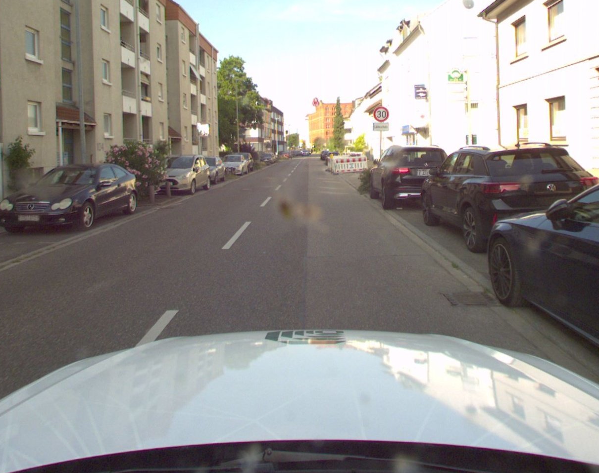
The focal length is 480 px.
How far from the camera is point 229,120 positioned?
67.0 meters

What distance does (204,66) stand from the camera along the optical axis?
153 ft

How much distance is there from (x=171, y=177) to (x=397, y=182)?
9669 mm

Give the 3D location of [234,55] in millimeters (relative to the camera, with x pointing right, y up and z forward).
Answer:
(-10912, 29503, 75643)

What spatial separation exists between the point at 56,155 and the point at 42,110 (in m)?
2.00

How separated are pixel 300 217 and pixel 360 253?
383 centimetres

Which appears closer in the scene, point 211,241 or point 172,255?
point 172,255

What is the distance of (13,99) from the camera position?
53.2 ft

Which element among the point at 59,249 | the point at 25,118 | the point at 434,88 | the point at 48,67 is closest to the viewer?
the point at 59,249

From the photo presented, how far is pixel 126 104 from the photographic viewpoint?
26.5 meters

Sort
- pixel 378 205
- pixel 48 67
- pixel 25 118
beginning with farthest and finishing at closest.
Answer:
pixel 48 67, pixel 25 118, pixel 378 205

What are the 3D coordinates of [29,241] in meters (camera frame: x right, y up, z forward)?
(-5.22, -0.05, 9.43)

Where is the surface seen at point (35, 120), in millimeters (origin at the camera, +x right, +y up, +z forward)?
(-10203, 4435, 17990)

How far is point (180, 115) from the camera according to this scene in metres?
37.9

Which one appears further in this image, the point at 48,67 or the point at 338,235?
the point at 48,67

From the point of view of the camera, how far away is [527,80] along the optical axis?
54.4 ft

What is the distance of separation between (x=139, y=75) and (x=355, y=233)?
24125 mm

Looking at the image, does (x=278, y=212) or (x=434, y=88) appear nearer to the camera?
(x=278, y=212)

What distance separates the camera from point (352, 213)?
11.7 meters

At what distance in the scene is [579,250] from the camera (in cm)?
348

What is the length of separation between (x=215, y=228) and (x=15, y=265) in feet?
11.9

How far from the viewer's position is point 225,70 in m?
73.8

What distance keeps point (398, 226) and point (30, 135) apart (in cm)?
1471
